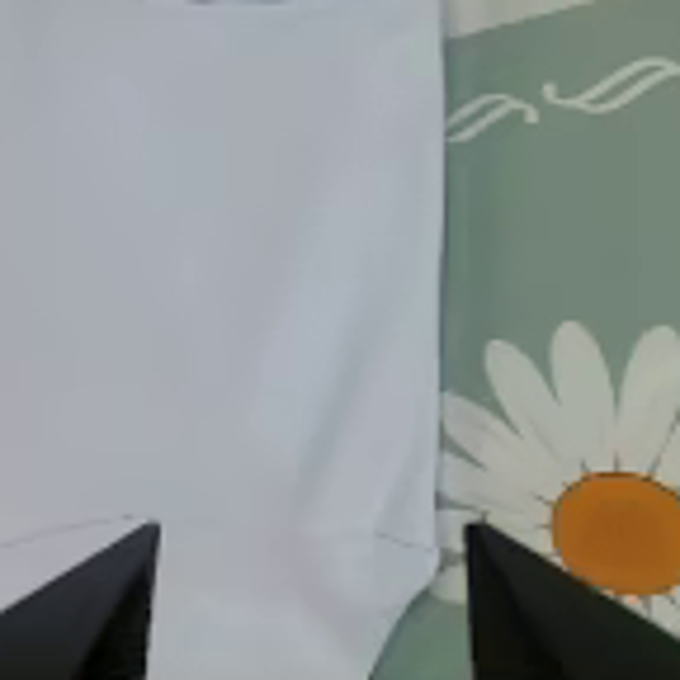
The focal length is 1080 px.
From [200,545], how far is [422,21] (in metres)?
0.181

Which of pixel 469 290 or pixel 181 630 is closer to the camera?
pixel 469 290

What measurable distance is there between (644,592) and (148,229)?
16.8 cm

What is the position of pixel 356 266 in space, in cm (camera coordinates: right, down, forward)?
(0.4, -1.9, 28.4)

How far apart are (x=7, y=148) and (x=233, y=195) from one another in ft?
0.237

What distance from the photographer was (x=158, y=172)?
29.4 centimetres

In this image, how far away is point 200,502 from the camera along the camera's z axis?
1.112 feet

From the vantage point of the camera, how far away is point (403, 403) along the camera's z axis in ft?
0.971

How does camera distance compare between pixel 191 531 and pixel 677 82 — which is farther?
pixel 191 531

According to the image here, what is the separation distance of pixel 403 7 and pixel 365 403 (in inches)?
4.21

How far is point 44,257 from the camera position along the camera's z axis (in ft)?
1.052

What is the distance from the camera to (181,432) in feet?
1.081

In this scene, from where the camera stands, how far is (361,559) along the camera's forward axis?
32.1 cm

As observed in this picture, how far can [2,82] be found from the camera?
29.9 centimetres

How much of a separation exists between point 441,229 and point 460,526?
88 mm

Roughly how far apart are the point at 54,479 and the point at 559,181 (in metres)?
0.197

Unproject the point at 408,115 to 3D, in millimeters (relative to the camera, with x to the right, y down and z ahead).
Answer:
(16, -54, 263)

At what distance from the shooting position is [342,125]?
0.269m

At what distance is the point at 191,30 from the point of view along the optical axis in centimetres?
27.3

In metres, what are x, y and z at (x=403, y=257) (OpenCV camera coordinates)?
(0.016, -0.021, 0.278)

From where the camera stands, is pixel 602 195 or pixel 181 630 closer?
pixel 602 195
